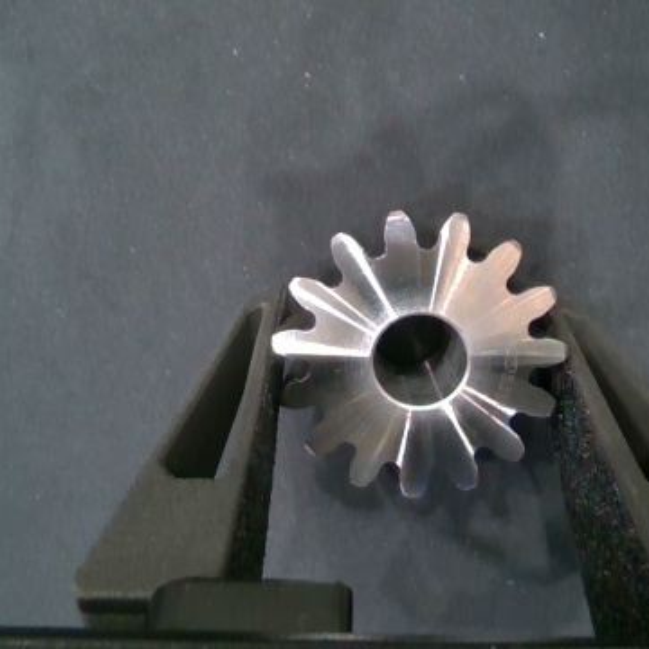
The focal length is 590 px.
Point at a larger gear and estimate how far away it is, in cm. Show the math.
Pixel: (420, 352)
Edges: (391, 213), (444, 471)
Size in pixels = √((444 - 391)² + (471 - 213)²) = 263 px
Actual size ≈ 4.9 cm
Distance from the camera = focal length · actual size / size in pixels = 590 · 4.9 / 263 = 11.0 cm
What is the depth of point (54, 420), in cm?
14.3
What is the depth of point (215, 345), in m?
0.138
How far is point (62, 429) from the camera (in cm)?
14.4
